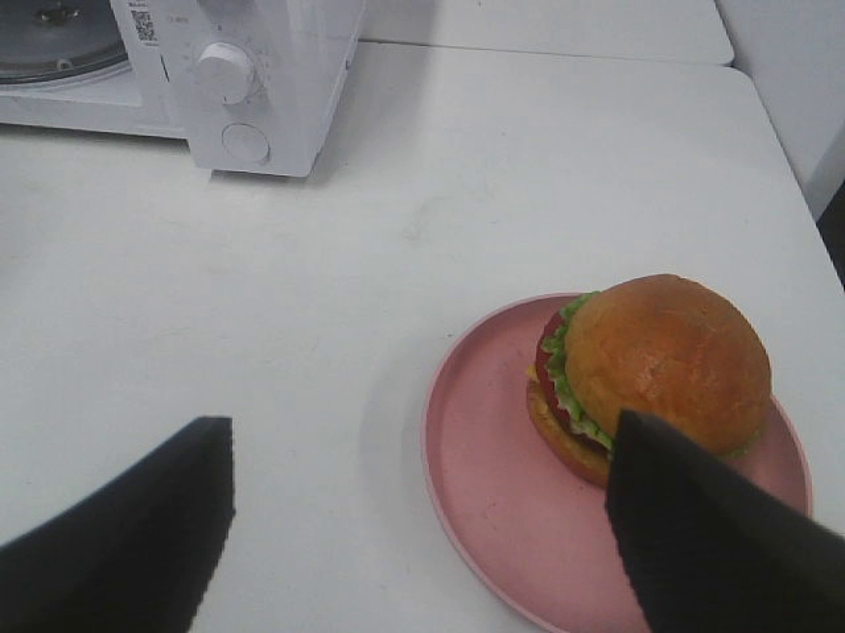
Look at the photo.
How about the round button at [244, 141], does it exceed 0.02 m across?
Yep
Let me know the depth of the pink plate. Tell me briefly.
Estimated at 0.354 m.
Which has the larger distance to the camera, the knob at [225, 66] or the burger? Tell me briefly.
The knob, I'd say.
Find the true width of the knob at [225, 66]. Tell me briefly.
I'd put it at 0.037 m.
